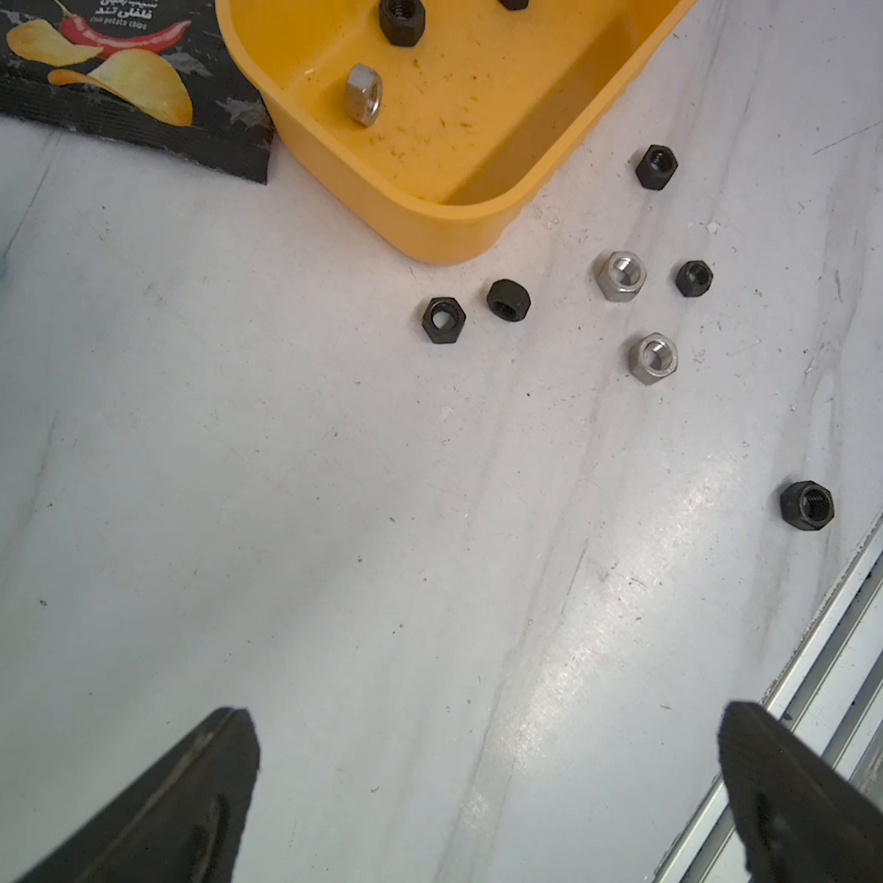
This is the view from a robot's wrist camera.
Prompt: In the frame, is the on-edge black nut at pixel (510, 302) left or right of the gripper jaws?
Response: right

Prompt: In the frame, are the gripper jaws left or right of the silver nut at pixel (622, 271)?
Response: left

